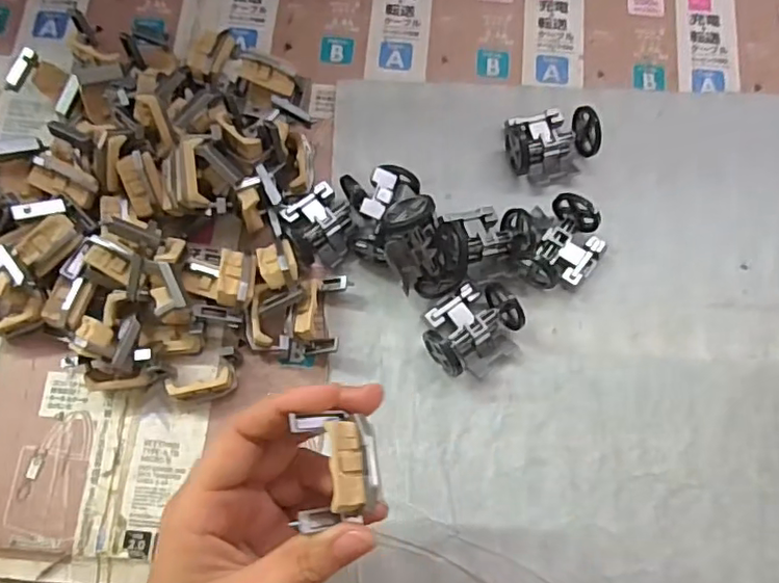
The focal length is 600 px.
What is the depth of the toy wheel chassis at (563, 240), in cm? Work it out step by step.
Edge pixels: (566, 191), (566, 289)
True size ≈ 5.3 cm
Size in the image = 289 − 191 = 98 px
Depth = focal length × true size / size in the image = 600 × 5.3 / 98 = 32.4 cm
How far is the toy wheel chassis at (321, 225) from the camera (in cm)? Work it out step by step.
Edge pixels: (301, 196), (343, 261)
True size ≈ 4.2 cm
Size in the image = √((343 − 301)² + (261 − 196)²) = 77 px
Depth = focal length × true size / size in the image = 600 × 4.2 / 77 = 32.7 cm
